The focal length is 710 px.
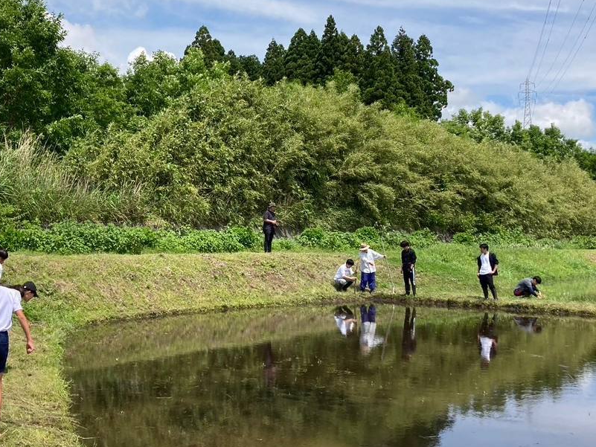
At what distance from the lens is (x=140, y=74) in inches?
1715

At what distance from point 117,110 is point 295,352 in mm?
29085

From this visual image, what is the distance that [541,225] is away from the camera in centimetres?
4138

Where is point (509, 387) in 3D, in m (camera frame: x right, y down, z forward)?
(3.04, 2.38, 10.67)

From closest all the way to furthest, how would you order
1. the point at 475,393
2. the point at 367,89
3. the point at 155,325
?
the point at 475,393
the point at 155,325
the point at 367,89

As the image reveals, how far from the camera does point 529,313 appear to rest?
18968 millimetres

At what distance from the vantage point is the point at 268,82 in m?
57.3

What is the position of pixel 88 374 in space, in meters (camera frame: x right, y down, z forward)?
(-3.12, 2.26, 10.38)

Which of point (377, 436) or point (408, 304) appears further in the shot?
point (408, 304)

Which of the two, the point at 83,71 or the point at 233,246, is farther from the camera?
the point at 83,71

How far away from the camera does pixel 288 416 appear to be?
858 cm

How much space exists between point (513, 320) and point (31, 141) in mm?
16696

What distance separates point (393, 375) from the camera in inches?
437

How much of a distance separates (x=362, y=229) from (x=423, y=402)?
21380 mm

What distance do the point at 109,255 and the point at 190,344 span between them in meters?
5.56

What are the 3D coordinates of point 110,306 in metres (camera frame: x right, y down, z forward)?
(-4.27, 1.90, 15.87)

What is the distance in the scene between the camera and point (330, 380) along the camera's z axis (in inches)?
417

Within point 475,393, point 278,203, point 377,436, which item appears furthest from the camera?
point 278,203

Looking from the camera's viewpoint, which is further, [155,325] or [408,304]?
[408,304]

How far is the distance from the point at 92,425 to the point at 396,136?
27.9 metres

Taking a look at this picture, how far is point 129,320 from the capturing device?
15.7 metres

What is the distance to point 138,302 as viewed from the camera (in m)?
16.7

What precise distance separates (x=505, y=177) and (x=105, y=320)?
28.9 m
